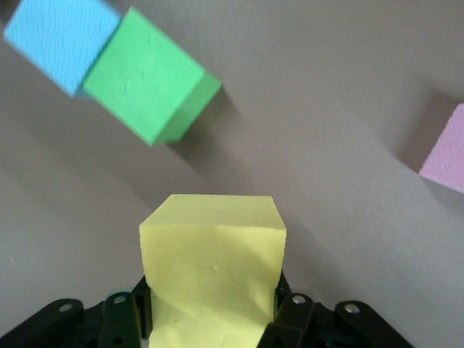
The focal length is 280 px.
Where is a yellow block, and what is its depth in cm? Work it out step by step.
Location: (213, 248)
Endpoints: (145, 271), (280, 271)
Span in pixels = 280 - 145 = 135 px
True span: about 5.9 cm
Distance = focal length * true span / span in pixels = 280 * 5.9 / 135 = 12.2 cm
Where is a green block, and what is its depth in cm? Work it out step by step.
Location: (148, 83)
Endpoints: (117, 117), (178, 46)
Span in pixels = sqrt((178 - 117)^2 + (117 - 46)^2) = 94 px
True span: about 6.1 cm
Distance = focal length * true span / span in pixels = 280 * 6.1 / 94 = 18.2 cm
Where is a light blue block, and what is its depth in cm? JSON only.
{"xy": [61, 35], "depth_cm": 18.0}
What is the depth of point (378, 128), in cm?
22.3
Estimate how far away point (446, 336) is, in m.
0.251
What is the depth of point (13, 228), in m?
0.285
